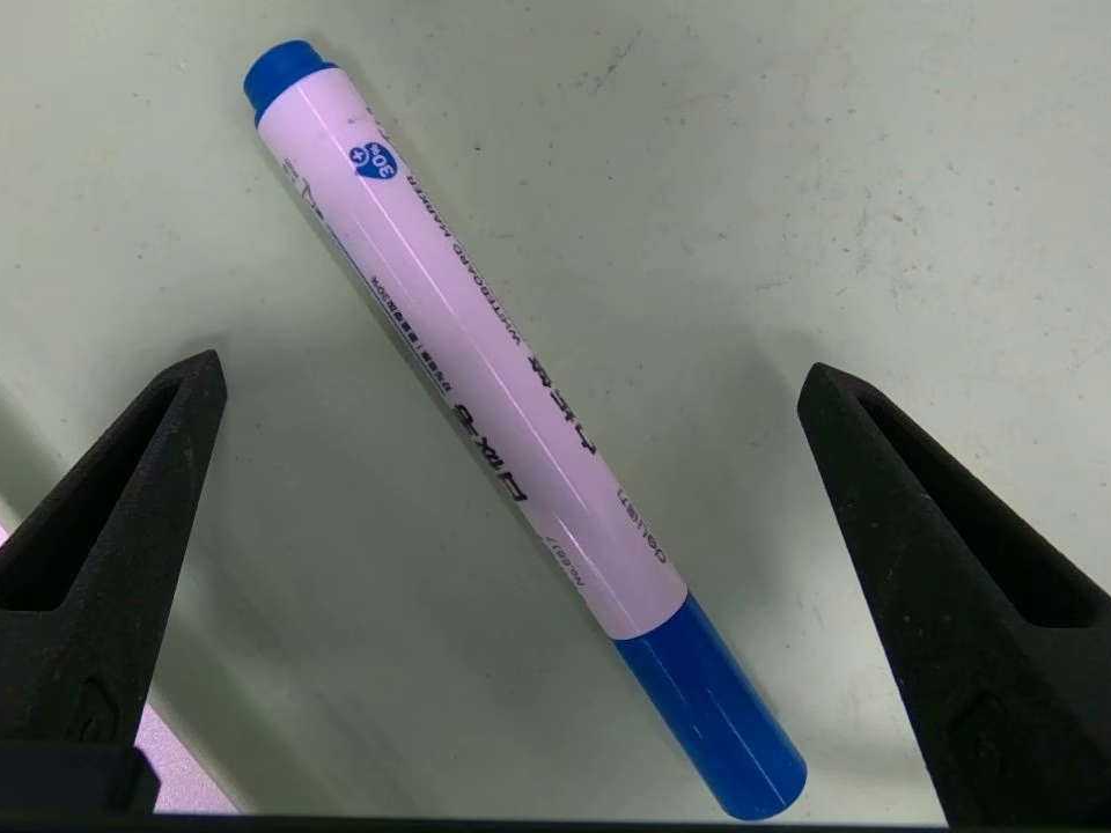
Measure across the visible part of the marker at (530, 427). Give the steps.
Actual size: about 1.6 cm
Edge pixels: (484, 459), (566, 403)
Size in the image = sqrt((566 - 484)^2 + (459 - 403)^2) = 99 px
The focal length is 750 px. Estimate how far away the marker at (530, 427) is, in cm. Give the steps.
Distance from the camera = focal length * actual size / size in the image = 750 * 1.6 / 99 = 12.1 cm
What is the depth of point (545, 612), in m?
0.134
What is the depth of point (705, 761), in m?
0.125
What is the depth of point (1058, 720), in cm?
6.4
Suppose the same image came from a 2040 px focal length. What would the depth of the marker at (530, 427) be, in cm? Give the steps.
Distance from the camera = focal length * actual size / size in the image = 2040 * 1.6 / 99 = 33.0 cm
